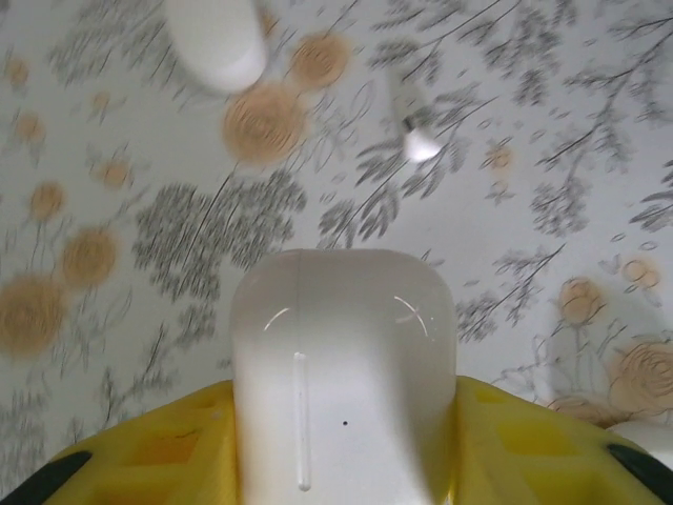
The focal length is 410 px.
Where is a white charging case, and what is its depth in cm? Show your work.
Location: (344, 334)
Opposite edges: (235, 377), (454, 377)
Apparent span = 454 - 235 = 219 px
True span ~ 4.0 cm
Depth = focal length * true span / apparent span = 410 * 4.0 / 219 = 7.5 cm
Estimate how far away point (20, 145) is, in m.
0.212
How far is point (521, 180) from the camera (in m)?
0.179
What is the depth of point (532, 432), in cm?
6.7
